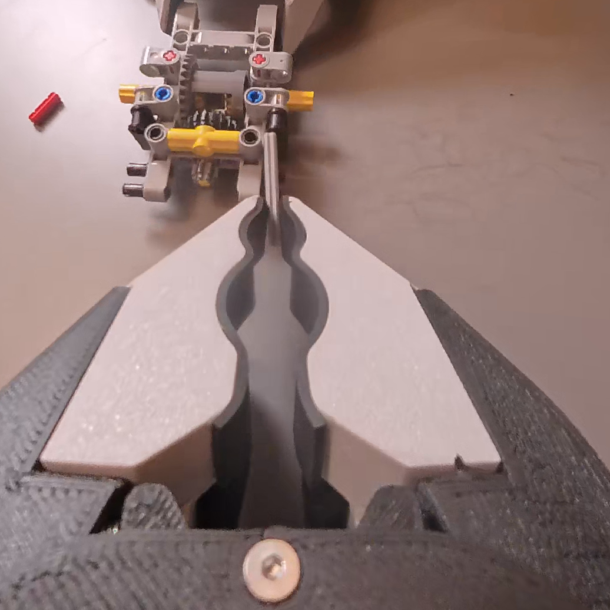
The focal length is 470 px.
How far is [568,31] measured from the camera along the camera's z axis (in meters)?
0.195

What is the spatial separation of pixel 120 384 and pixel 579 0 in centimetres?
24.2

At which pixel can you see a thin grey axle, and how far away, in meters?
(272, 170), 0.148 meters

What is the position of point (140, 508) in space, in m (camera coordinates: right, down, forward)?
(-0.021, 0.024, 0.061)

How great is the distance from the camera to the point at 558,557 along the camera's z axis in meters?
0.061

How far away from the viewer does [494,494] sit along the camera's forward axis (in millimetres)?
67

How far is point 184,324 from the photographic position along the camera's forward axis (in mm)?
87

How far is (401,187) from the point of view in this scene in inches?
6.87

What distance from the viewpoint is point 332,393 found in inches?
3.03

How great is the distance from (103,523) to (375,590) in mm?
33

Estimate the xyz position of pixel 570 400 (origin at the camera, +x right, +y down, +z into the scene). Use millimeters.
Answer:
(80, 27, 155)

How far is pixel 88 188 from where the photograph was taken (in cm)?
17.3

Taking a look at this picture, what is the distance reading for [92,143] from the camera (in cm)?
17.8
